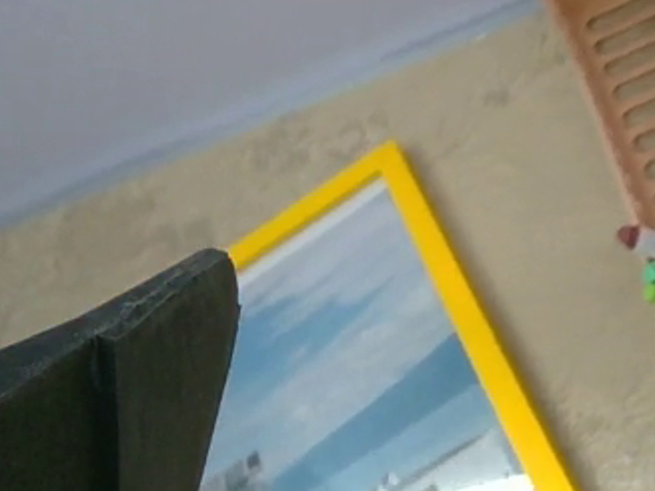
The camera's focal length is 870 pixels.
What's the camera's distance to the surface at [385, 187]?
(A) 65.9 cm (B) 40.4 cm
(A)
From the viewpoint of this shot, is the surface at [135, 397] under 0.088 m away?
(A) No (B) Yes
(A)
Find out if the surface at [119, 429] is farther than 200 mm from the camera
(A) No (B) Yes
(A)
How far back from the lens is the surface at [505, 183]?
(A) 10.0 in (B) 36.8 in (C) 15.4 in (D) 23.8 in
(D)
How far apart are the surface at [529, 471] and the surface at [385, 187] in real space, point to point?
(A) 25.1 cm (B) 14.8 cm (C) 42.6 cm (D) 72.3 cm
(A)
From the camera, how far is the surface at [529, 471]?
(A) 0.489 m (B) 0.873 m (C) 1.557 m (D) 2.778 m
(A)
